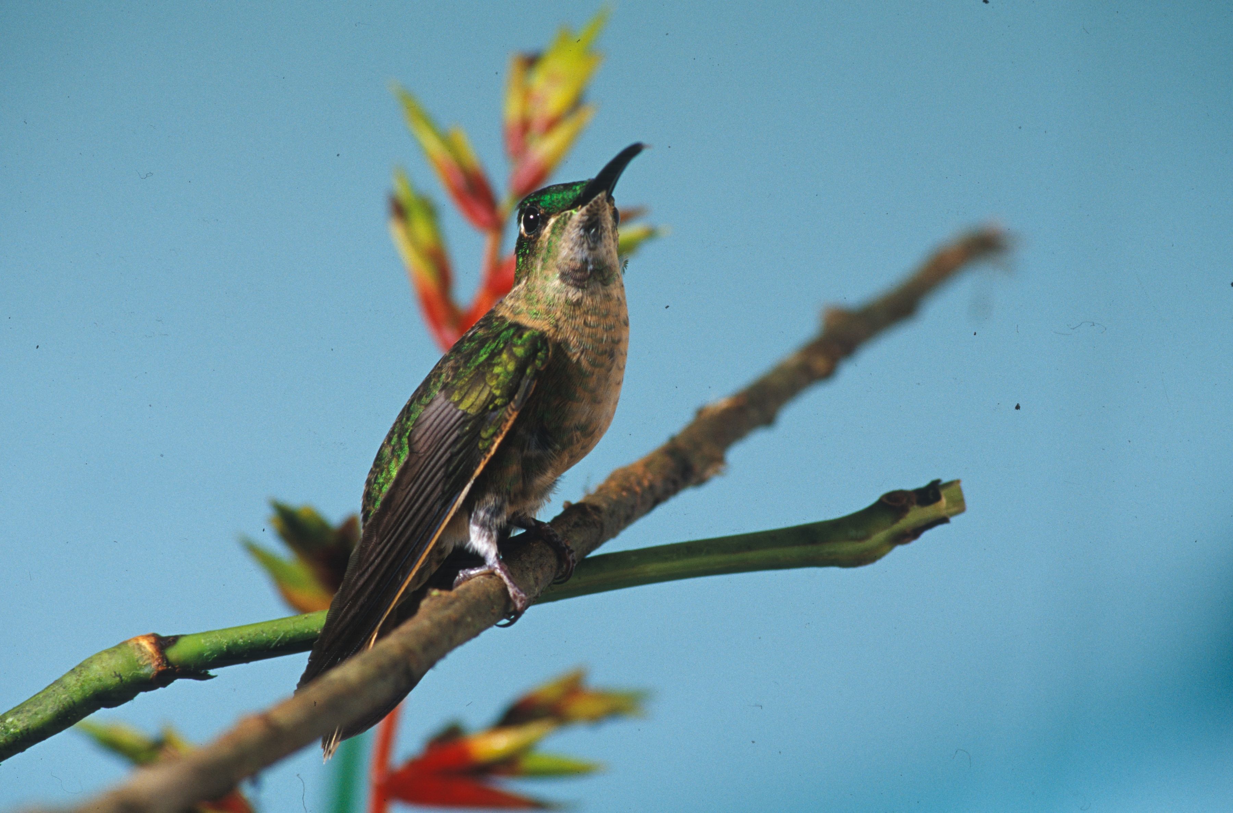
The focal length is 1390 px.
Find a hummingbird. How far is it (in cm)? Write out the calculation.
Pixel: (495, 424)
Opposite edges: (322, 744), (643, 148)
Apparent size = √((643 − 322)² + (744 − 148)²) = 677 px
Physical size ≈ 11.6 cm
Depth = focal length × physical size ÷ apparent size = 1390 × 11.6 ÷ 677 = 23.8 cm
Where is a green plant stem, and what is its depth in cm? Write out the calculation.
Pixel: (773, 547)
Opposite edges: (544, 592), (962, 510)
Apparent size = √((962 − 544)² + (592 − 510)²) = 426 px
Physical size ≈ 7.2 cm
Depth = focal length × physical size ÷ apparent size = 1390 × 7.2 ÷ 426 = 23.5 cm
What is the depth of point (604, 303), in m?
0.243
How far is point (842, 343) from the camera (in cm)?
28.9
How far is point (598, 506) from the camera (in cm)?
24.8
